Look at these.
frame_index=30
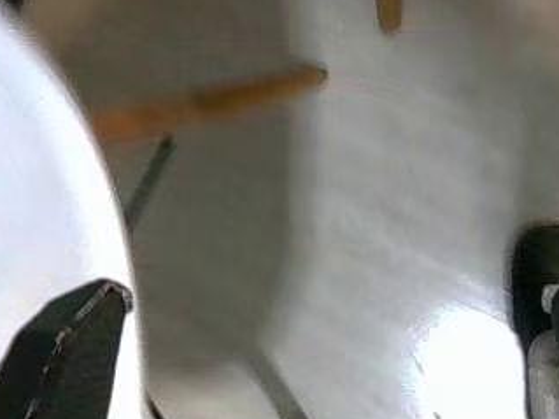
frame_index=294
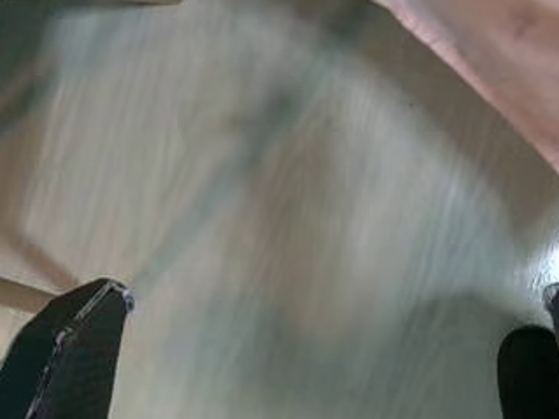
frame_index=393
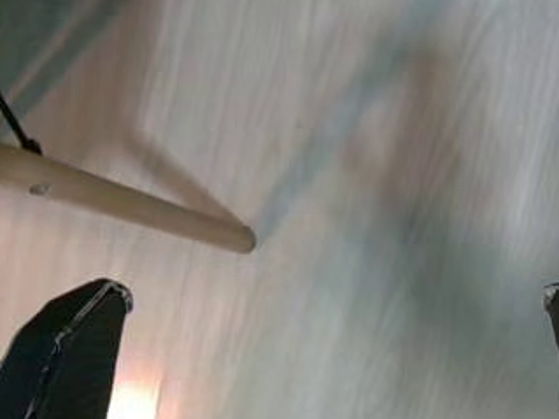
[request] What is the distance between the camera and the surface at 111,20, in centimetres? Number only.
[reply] 63.5
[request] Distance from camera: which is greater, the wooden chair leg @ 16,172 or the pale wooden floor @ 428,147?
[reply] pale wooden floor
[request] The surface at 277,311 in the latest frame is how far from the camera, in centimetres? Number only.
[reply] 57.2
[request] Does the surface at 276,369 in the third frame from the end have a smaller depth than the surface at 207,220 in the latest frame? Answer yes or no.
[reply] No.
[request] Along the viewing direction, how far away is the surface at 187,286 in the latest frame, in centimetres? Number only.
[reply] 61.3
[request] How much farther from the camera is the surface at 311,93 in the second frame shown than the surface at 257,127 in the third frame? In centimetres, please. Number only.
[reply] 10.0
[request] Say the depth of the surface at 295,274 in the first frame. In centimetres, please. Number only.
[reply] 69.7
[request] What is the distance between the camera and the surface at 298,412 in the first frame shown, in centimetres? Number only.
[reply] 69.3
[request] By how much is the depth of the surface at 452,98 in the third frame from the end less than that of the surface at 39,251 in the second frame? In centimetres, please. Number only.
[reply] 12.0
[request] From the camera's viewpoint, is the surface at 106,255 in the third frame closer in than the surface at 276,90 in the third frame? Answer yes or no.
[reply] No.
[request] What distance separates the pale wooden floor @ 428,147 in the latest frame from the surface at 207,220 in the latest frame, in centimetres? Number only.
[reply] 17.2
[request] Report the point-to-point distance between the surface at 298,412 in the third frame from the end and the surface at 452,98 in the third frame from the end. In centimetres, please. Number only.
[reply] 33.2
